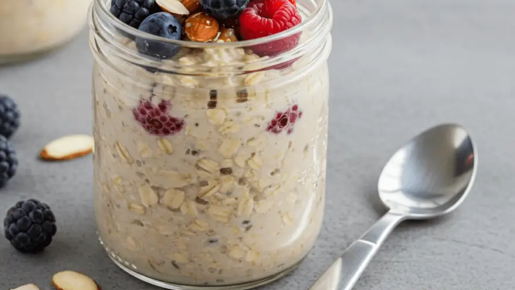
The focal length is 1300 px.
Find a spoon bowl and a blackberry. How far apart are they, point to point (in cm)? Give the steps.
Spoon bowl: pixel (430, 173), depth ≈ 46.7 cm
Blackberry: pixel (29, 226), depth ≈ 43.3 cm
Difference across the image ≈ 14.0 cm
Depth difference = 46.7 - 43.3 = 3.4 cm
Distance = sqrt(difference across the image^2 + depth difference^2) = sqrt(14.0^2 + 3.4^2) = 14.4 cm
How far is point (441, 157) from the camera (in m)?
0.471
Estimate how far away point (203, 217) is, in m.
0.401
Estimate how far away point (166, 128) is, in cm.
39.0
